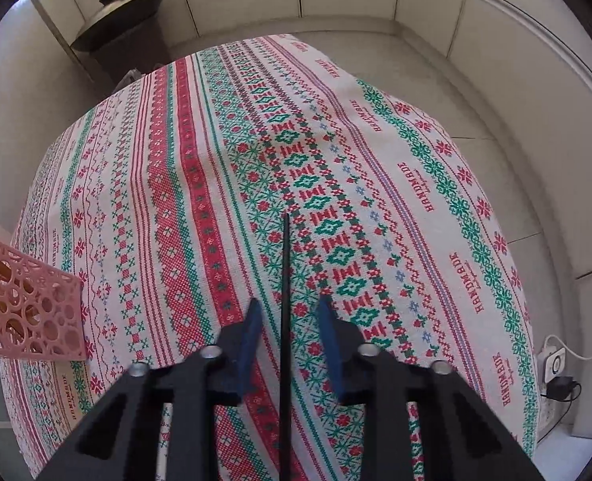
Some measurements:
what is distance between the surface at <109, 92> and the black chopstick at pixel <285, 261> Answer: Around 916 mm.
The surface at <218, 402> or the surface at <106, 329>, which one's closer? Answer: The surface at <218, 402>.
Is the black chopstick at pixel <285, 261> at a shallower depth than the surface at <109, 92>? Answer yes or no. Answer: Yes.
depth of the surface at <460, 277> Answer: Around 120 mm.
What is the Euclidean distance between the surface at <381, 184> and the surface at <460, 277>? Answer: Around 76 mm.
